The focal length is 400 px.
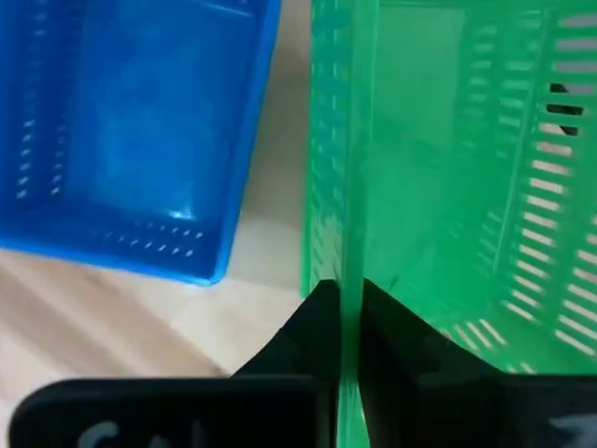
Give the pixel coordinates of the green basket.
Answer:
(336, 250)

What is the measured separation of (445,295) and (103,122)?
0.229 m

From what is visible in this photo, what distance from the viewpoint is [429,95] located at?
225mm

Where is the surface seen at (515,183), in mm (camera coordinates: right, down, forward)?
(126, -23, 231)

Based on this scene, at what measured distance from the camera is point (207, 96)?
23.5 cm

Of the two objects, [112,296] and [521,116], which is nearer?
[521,116]

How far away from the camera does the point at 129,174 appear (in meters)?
0.243

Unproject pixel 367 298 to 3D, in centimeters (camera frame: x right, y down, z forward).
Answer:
(1.5, 1.7, 9.0)

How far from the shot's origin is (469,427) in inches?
1.64

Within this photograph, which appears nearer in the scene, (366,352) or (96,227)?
(366,352)

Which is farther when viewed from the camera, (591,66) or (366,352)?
(591,66)

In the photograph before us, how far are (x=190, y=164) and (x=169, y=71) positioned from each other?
5.4 cm

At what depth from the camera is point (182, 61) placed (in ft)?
0.763

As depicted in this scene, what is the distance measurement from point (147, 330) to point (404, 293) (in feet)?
0.659

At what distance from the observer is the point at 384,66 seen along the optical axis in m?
0.216

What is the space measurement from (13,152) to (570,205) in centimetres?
27.7

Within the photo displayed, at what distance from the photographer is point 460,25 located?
218 millimetres

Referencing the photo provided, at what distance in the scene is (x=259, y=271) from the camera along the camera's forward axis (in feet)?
0.876
